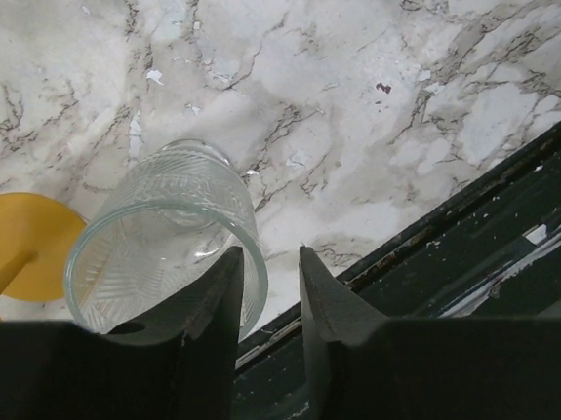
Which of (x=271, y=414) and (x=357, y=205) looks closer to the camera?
(x=357, y=205)

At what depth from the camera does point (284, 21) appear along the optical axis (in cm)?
20.7

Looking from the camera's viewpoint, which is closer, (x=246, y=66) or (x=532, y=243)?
(x=246, y=66)

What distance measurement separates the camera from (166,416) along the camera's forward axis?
0.062m

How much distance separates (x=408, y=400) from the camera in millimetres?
30

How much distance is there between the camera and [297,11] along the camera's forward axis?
0.205m

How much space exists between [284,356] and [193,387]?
245 millimetres

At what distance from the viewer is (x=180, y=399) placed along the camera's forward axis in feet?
0.201

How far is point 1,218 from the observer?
225mm

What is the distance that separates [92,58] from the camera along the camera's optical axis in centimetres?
20.1

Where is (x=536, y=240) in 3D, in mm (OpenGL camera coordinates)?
(196, -23, -286)

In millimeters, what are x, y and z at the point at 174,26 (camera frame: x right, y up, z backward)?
(-56, 97, -200)

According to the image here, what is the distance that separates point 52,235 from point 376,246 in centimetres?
21.0

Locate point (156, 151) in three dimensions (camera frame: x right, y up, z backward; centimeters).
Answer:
(-7.2, 3.4, -22.4)

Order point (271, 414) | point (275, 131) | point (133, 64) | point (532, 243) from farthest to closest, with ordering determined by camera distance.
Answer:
point (271, 414)
point (532, 243)
point (275, 131)
point (133, 64)

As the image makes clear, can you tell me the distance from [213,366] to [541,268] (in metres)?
0.305

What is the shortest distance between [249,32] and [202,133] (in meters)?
0.061

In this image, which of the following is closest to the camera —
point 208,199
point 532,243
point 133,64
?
point 208,199

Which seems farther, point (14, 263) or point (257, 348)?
point (257, 348)

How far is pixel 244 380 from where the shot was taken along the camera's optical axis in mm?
303

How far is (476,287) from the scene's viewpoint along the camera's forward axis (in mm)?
295

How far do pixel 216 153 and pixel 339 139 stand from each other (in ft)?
0.249

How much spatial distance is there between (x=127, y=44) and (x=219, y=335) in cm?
17.3
